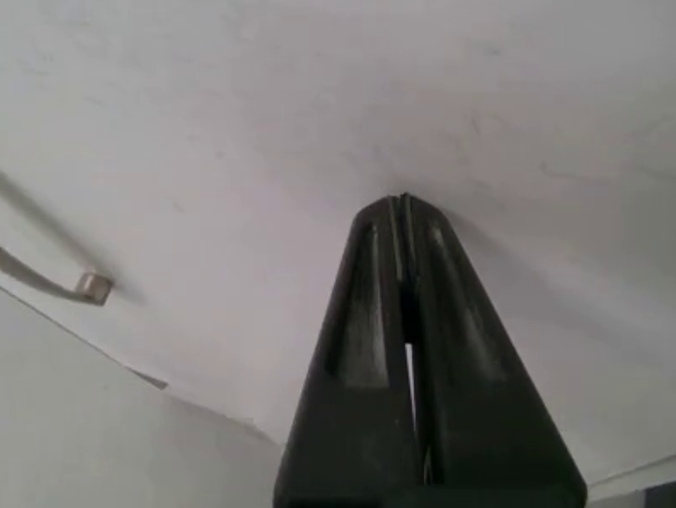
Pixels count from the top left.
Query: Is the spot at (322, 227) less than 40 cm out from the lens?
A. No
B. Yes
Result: B. Yes
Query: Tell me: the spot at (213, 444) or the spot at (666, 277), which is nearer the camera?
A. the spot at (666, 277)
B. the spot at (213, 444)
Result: A. the spot at (666, 277)
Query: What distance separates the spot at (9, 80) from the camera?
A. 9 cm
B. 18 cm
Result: B. 18 cm
